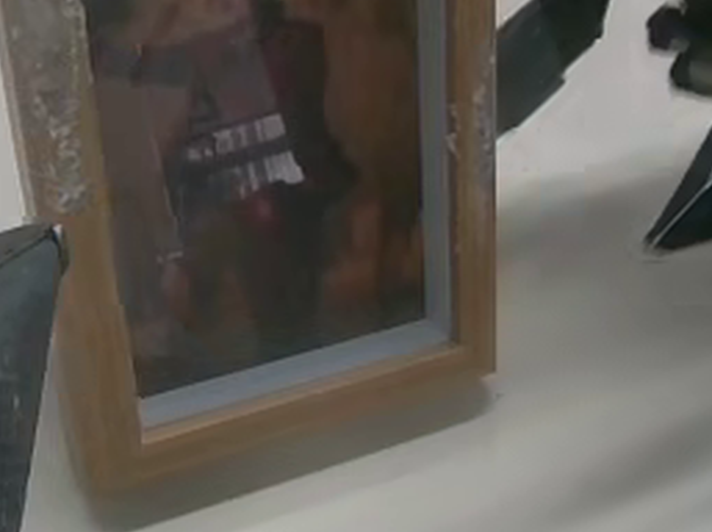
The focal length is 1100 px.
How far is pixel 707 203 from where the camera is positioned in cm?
25.7

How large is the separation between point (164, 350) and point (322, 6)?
8.5cm

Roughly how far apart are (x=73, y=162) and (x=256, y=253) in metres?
0.051

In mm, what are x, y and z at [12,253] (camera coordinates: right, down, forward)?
(-28, -1, 87)

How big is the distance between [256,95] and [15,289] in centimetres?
15.6

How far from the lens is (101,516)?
247 mm

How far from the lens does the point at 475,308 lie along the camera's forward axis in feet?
0.909

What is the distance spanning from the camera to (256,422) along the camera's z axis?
25.9 centimetres

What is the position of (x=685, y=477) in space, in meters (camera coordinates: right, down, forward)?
(0.082, 0.053, 0.281)

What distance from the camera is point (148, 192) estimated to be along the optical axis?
23.4 centimetres

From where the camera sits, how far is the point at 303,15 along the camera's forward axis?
234 millimetres

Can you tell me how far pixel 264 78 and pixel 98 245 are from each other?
5.1 cm

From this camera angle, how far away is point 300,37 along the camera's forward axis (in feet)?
0.775

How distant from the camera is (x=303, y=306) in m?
0.265

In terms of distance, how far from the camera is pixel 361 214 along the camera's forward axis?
26.1 centimetres

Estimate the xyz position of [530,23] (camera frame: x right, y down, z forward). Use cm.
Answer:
(5.0, -7.0, 31.1)

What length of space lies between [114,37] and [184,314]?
0.067 metres

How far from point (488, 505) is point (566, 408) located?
3.6 cm
